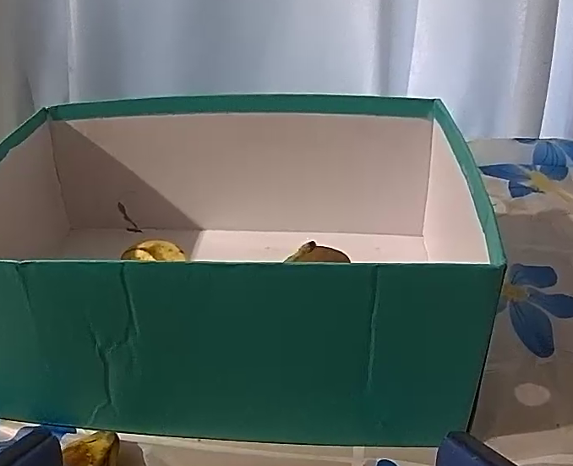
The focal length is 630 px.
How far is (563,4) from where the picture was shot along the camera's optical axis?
56.9 cm

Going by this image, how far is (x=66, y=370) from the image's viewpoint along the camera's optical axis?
0.289 m

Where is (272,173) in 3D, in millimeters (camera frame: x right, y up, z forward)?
(-10, 43, 456)

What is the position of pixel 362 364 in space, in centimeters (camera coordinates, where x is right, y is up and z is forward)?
(3.4, -5.8, 27.3)

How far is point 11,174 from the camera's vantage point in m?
0.392

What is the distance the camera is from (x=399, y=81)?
642 mm

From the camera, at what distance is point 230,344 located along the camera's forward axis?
27.1 centimetres

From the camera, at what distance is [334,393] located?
0.284 metres

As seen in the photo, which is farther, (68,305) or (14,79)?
(14,79)

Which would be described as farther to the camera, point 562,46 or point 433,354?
point 562,46

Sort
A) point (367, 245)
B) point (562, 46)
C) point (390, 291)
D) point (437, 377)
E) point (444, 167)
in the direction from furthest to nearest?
point (562, 46)
point (367, 245)
point (444, 167)
point (437, 377)
point (390, 291)

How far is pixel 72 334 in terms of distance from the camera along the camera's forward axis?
0.275 metres

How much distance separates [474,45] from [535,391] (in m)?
0.394

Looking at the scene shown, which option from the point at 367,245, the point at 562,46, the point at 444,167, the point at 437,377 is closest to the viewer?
the point at 437,377

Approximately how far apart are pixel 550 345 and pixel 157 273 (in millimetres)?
247

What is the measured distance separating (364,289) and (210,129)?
0.749 ft

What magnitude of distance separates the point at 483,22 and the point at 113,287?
19.17 inches

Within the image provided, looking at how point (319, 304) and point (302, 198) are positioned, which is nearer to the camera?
point (319, 304)

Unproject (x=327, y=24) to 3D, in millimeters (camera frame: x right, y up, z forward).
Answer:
(42, 207, 602)

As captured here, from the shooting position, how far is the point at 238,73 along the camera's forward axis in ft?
2.049

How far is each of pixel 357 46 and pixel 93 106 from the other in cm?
29.2

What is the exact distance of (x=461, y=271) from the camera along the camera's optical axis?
0.247 m

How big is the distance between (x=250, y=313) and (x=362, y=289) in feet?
0.157
